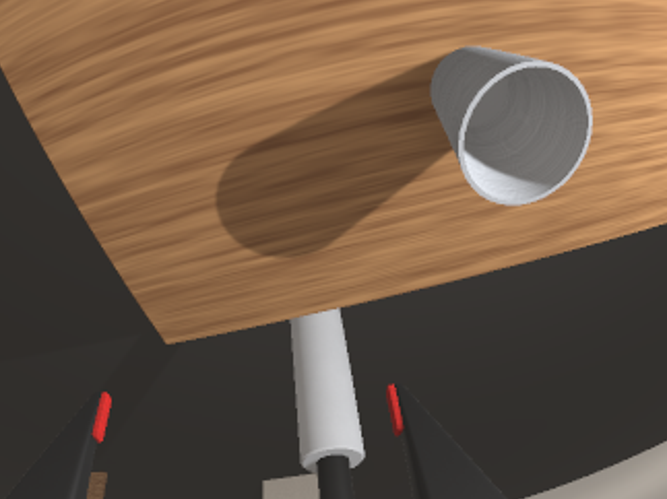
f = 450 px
1. Could you work out how far sideways the hand has to go to line up with the cup? Answer in cm. Answer in a sentence.
With respect to the gripper tips, the lateral displacement of the cup is 17.6 cm to the right.
2. How far does the arm still need to advance before the fingertips are even with the cup? Answer in cm. Answer in a sentence.
Measured along the approach axis, the fingertips are short of the cup by 19.2 cm.
3. Distance the end effector must still advance to draw even with the point at 188,163? Answer in cm. Answer in a sentence.
Looking down the gripper's axis, the fingertips are behind the point at 188,163 by 21.1 cm.
4. What's the distance between the gripper's fingertips and the point at 399,38? Answer in cm. Answer in a sentence.
The Euclidean distance from the gripper fingertips to the point at 399,38 is 23.9 cm.
5. Which way is the point at 188,163 from the fingertips, left or right, and how far? Answer in cm. Answer in a sentence.
In the left-right direction, the point at 188,163 is displaced from the claw by 4.7 cm to the left.
